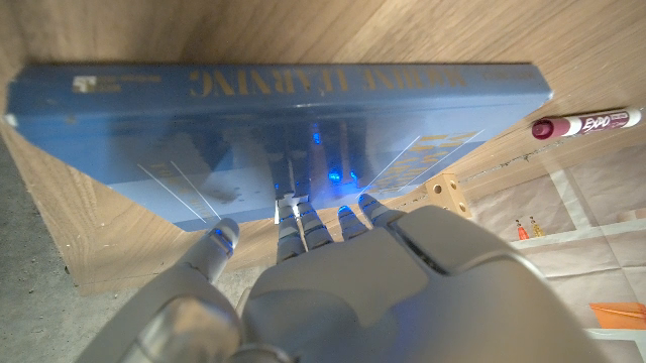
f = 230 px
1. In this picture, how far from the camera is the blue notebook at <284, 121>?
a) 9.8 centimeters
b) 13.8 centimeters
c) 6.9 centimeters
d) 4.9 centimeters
a
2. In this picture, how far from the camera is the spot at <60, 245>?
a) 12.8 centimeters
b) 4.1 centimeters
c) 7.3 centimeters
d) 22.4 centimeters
d
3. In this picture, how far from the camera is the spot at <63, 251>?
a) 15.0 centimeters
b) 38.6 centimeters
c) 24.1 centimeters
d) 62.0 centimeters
c
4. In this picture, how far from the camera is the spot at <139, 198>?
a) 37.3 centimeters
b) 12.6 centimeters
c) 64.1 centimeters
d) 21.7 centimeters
b
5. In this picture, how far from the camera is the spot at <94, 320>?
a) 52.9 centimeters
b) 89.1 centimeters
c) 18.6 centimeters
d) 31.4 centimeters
a
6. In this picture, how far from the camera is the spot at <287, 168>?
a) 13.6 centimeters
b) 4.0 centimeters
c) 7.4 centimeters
a
